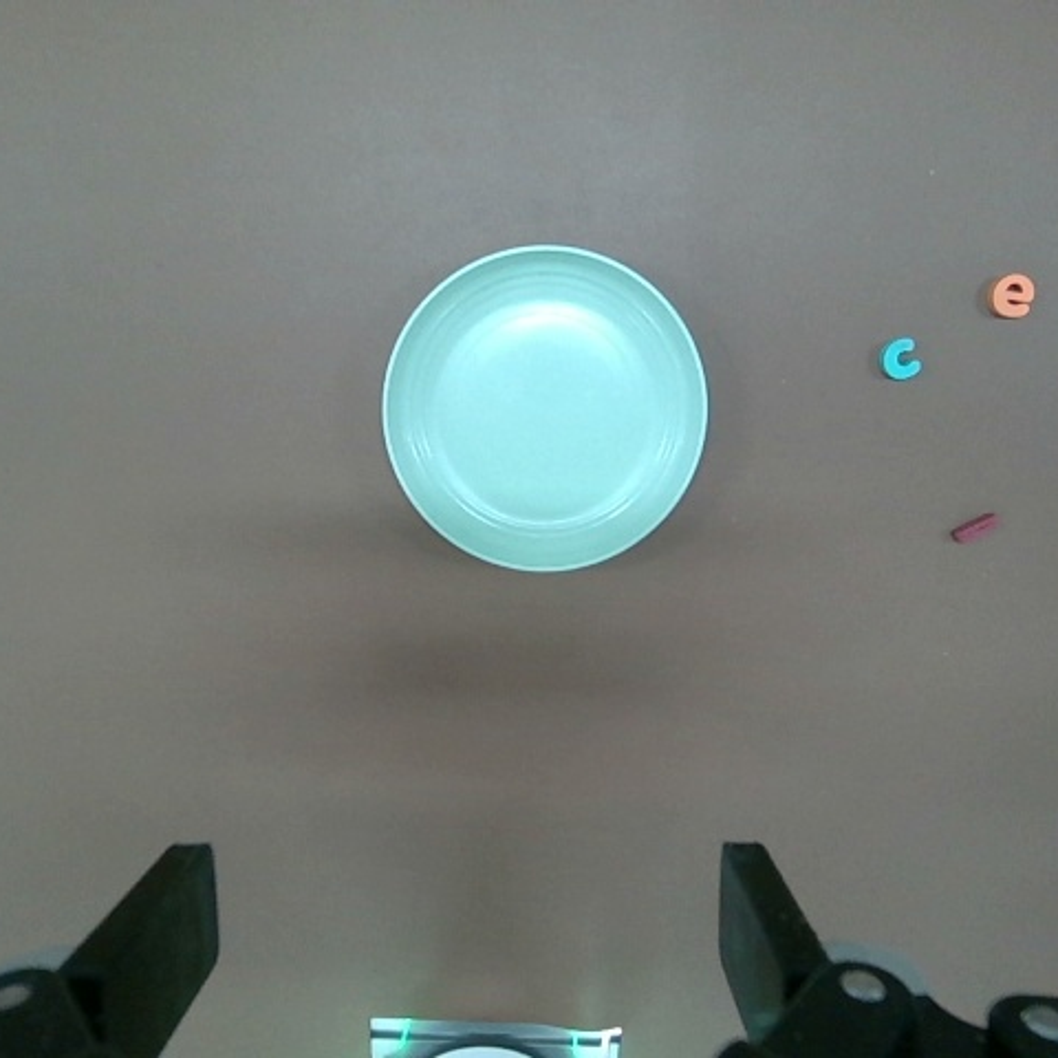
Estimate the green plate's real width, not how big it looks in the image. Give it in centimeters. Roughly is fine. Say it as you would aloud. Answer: Twenty centimetres
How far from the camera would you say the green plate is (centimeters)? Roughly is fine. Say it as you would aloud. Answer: Fifty-four centimetres
